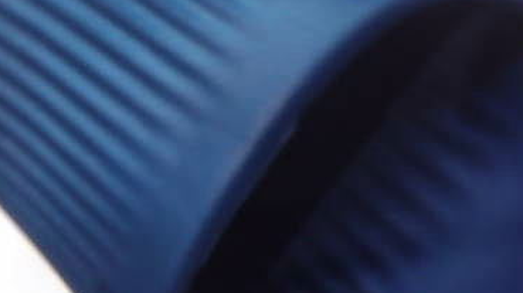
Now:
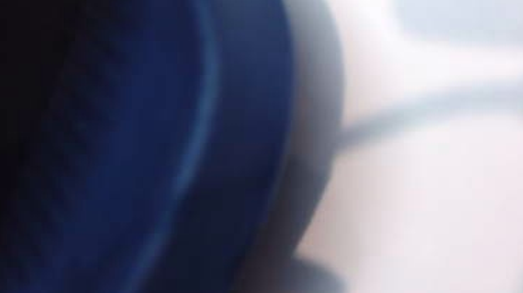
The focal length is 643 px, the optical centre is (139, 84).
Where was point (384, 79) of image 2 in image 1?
out of view
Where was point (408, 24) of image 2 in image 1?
out of view
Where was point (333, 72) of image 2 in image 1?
out of view
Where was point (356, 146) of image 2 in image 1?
out of view
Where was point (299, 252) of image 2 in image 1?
out of view
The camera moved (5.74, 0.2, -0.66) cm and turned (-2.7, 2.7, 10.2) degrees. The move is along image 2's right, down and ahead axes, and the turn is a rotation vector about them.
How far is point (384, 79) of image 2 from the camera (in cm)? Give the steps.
In image 1: out of view, so can't triangulate
Depth by eye ~ 10.2 cm
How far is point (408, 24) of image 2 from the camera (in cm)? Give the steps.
In image 1: out of view, so can't triangulate
Depth by eye ~ 9.9 cm
